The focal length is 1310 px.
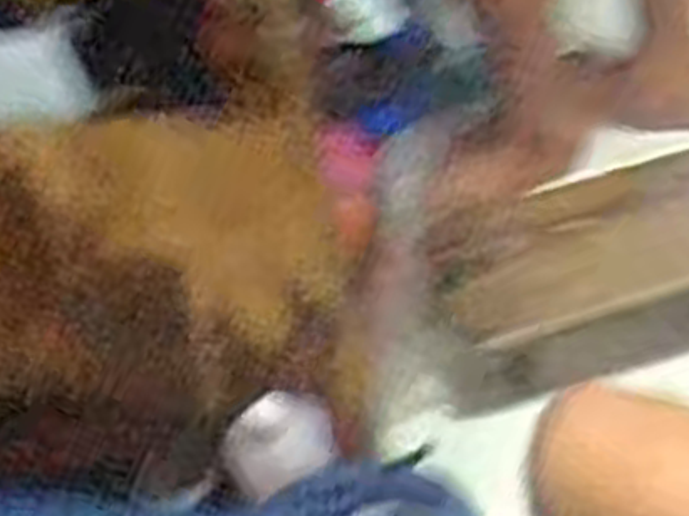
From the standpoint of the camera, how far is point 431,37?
1.566 meters

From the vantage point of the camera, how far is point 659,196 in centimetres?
143.2

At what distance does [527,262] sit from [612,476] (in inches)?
26.89

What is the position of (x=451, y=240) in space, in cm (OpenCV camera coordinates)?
(11.1, -1.8, 135.3)

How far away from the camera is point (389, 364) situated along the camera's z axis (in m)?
1.316

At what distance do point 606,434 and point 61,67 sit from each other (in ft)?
1.528

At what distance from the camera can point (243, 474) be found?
3.642 ft

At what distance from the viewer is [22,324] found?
1088 mm

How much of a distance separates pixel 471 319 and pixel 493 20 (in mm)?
407

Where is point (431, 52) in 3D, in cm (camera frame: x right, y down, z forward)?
(10.4, -24.5, 157.3)

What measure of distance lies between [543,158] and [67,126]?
0.823 metres

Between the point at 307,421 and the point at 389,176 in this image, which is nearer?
the point at 307,421

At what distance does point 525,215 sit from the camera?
140.9 cm

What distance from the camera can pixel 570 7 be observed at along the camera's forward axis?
59.34 inches

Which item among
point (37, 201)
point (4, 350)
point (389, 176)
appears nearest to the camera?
point (37, 201)

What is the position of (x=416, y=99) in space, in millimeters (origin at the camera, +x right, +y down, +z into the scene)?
(87, -192, 1600)

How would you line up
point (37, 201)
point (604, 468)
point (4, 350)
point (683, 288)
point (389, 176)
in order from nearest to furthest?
point (604, 468) → point (37, 201) → point (4, 350) → point (683, 288) → point (389, 176)

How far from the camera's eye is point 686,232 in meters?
1.404

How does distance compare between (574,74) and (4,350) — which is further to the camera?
(574,74)

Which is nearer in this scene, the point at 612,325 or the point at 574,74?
the point at 612,325

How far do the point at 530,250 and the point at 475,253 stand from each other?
6.8cm

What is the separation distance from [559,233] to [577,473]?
70.4 centimetres

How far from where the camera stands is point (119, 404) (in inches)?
45.03
